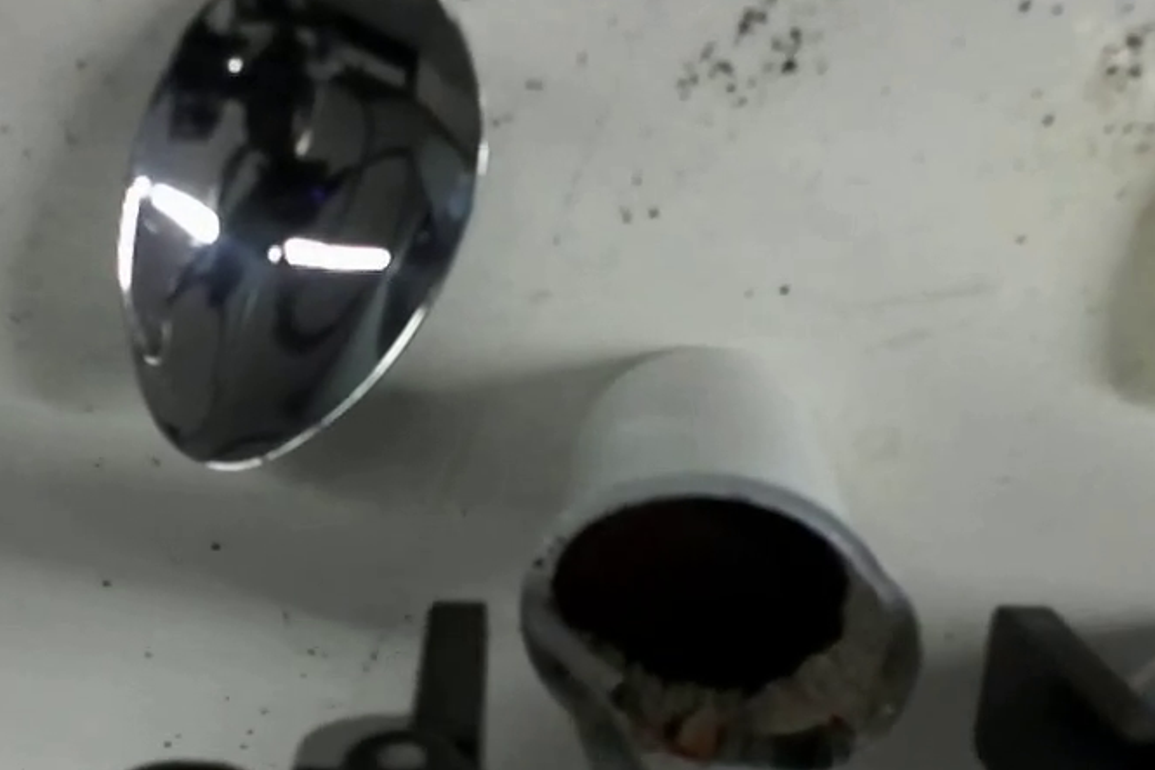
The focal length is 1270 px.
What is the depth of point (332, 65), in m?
0.142
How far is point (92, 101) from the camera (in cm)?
16.7
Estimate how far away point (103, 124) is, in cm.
16.8
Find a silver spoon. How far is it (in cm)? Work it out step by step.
Location: (306, 148)
Opposite edges: (141, 127), (455, 248)
Apparent size = sqrt((455 - 141)^2 + (248 - 127)^2) = 337 px
Actual size ≈ 3.9 cm
Depth = focal length * actual size / apparent size = 1270 * 3.9 / 337 = 14.7 cm
